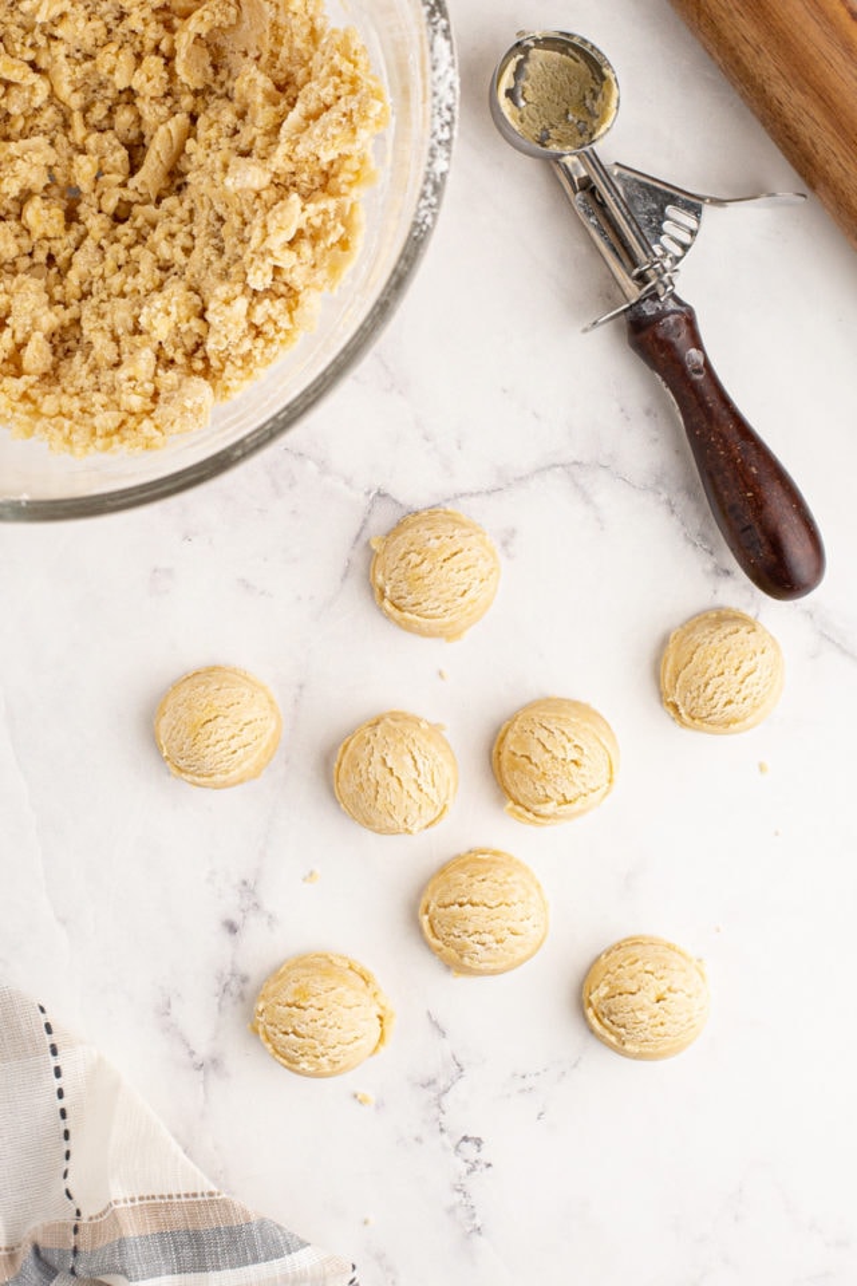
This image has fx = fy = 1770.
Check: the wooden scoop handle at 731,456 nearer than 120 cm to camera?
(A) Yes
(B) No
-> A
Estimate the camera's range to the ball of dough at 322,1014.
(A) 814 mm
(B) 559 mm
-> B
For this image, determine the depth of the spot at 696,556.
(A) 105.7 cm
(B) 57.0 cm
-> B
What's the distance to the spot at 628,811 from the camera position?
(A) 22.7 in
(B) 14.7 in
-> A
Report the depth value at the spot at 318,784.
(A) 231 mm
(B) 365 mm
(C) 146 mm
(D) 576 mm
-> D
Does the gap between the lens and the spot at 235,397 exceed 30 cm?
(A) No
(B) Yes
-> B
